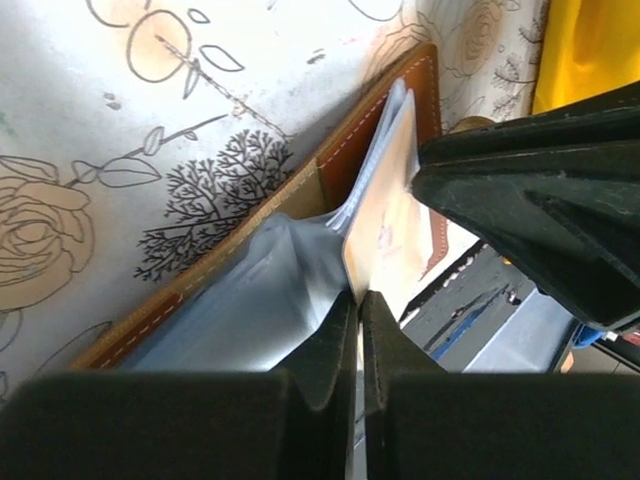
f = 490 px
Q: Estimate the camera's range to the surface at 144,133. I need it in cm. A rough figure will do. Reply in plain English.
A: Along the camera's viewing axis, the surface at 144,133 is 9 centimetres out.
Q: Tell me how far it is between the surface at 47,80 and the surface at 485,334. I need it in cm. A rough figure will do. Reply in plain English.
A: The distance of the surface at 47,80 from the surface at 485,334 is about 32 centimetres.
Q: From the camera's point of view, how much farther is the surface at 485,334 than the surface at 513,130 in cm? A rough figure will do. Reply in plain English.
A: In this image, the surface at 485,334 is behind the surface at 513,130 by roughly 19 centimetres.
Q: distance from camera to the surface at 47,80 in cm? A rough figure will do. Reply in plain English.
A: In camera coordinates, the surface at 47,80 has a depth of 8 centimetres.
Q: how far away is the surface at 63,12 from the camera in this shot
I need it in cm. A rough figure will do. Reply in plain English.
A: The camera sees the surface at 63,12 at a depth of 8 centimetres.
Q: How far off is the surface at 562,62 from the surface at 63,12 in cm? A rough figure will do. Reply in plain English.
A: The surface at 63,12 and the surface at 562,62 sit about 19 centimetres from each other.
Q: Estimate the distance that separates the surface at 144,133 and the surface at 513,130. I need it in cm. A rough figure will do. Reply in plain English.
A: From the surface at 144,133 to the surface at 513,130 it is 11 centimetres.
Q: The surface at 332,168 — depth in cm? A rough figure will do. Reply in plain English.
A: The scene depth at the surface at 332,168 is 13 centimetres.
